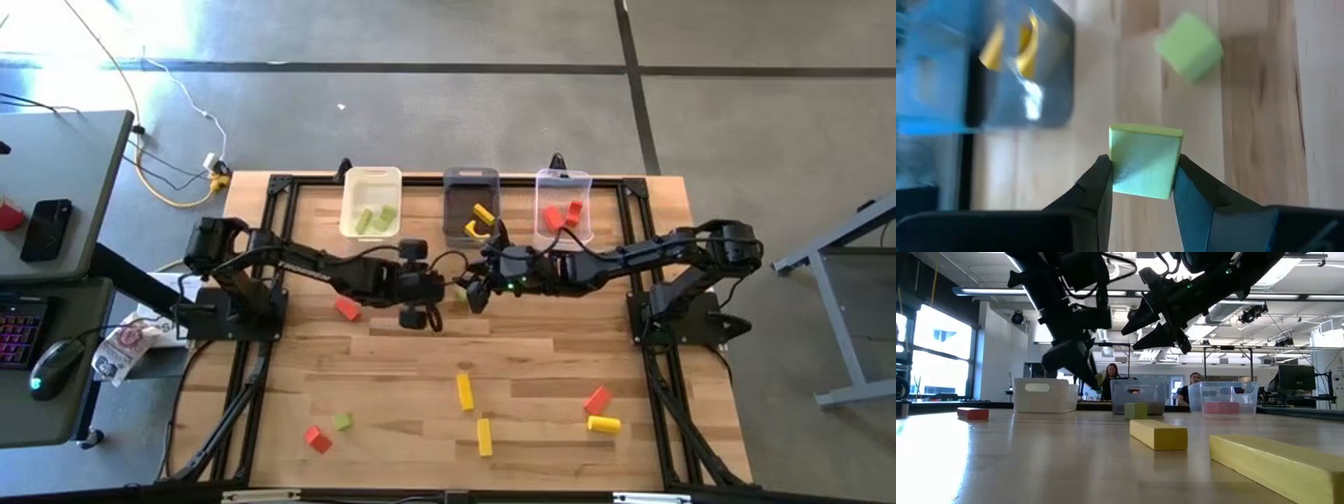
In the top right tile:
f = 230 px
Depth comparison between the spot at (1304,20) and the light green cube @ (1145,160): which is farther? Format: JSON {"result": "spot at (1304,20)"}
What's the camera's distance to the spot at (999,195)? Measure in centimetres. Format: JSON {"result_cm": 27.9}
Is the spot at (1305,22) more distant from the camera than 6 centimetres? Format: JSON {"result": true}
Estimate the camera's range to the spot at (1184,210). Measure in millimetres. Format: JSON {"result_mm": 85}
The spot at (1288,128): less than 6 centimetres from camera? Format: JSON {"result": false}
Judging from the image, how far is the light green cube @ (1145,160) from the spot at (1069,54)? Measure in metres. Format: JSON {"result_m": 0.168}
